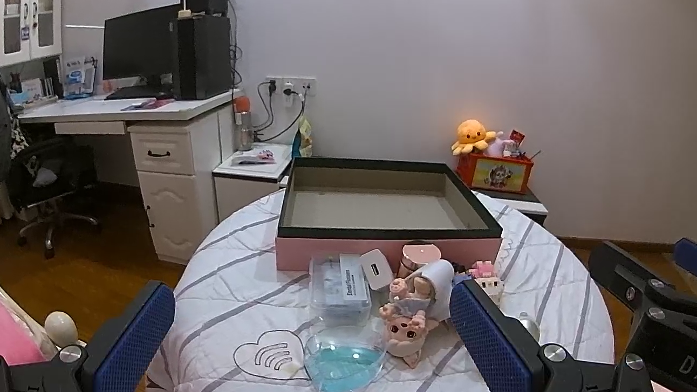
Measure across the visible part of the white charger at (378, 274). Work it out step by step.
Real size ≈ 4.3 cm
Opposite edges: (369, 251), (385, 289)
Size in pixels = √((385 - 369)² + (289 - 251)²) = 41 px
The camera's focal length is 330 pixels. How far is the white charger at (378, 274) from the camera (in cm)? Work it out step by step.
Depth = focal length · real size / size in pixels = 330 · 4.3 / 41 = 34.6 cm
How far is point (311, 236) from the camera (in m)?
0.37
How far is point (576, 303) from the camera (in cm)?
29.8
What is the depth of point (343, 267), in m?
0.35
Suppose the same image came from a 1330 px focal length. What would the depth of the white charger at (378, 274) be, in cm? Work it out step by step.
Depth = focal length · real size / size in pixels = 1330 · 4.3 / 41 = 139.5 cm
